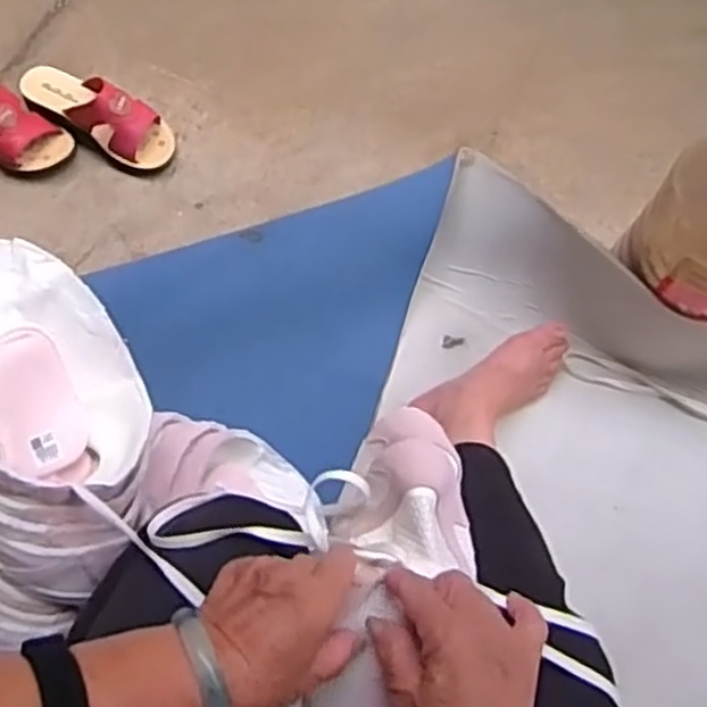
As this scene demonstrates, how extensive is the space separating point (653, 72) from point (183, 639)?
98.5 cm

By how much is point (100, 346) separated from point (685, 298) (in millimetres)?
576

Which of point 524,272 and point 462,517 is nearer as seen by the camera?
point 462,517

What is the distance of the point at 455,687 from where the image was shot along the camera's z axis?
437 mm

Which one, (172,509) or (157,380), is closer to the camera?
(172,509)

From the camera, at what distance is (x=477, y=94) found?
3.721 feet

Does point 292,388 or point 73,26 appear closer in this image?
point 292,388

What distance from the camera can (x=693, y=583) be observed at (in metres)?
0.939

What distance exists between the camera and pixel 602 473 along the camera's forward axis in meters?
0.980

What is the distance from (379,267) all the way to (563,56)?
17.50 inches

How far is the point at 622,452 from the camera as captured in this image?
98.6cm

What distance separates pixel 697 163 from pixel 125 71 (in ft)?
2.464

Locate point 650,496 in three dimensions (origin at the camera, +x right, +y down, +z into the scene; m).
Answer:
(0.323, 0.154, 0.970)

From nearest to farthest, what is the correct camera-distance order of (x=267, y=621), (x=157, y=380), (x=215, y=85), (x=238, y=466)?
(x=267, y=621) < (x=238, y=466) < (x=157, y=380) < (x=215, y=85)

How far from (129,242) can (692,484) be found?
71.5 centimetres

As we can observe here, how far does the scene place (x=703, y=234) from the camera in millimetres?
802

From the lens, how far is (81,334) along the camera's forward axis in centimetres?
68.8

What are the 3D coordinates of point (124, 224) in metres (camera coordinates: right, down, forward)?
(-0.296, -0.166, 1.026)

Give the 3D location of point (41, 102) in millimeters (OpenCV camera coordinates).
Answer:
(-408, -327, 1018)

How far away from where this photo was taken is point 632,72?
112.0 cm

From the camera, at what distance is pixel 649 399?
1.002 meters

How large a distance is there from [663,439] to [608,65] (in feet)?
1.649

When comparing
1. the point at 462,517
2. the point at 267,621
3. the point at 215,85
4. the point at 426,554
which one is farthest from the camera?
the point at 215,85
